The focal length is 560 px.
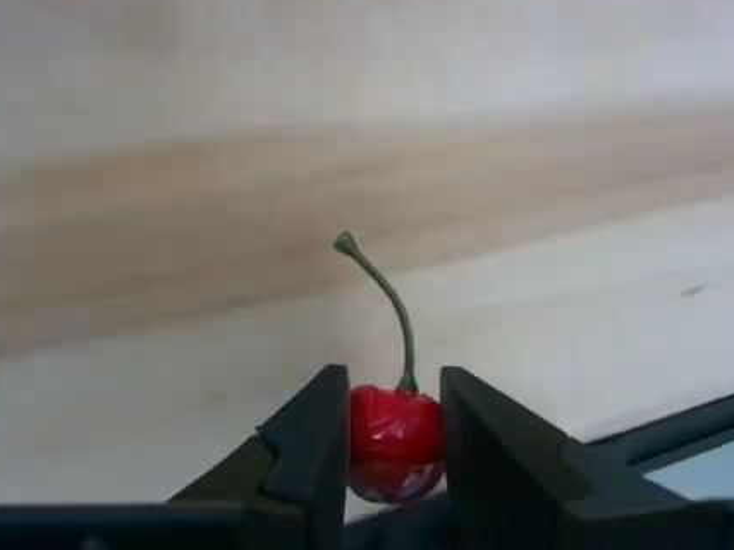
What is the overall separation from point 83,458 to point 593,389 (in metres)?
0.141

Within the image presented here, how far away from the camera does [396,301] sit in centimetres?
13.1

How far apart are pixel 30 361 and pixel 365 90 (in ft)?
0.279

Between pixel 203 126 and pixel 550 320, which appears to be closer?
pixel 203 126

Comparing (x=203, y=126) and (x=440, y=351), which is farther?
(x=440, y=351)

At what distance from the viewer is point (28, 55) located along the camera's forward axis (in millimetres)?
90

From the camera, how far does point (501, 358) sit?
15.2 centimetres

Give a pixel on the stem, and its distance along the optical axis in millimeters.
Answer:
[404,332], 137 millimeters

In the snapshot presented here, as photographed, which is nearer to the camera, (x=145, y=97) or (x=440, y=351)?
(x=145, y=97)

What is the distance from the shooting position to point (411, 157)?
12.3 centimetres

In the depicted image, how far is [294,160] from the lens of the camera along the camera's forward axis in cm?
11.4

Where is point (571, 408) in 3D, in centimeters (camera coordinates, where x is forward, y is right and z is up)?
(16.9, 6.2, -4.0)

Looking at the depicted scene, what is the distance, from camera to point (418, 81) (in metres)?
0.118

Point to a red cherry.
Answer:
(392, 446)

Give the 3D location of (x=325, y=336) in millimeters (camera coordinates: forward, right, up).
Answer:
(129, -10, -14)

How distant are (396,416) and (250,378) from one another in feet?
0.130

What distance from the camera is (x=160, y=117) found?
10.1 centimetres

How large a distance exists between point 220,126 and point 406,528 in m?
0.108

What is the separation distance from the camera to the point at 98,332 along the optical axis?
108 millimetres
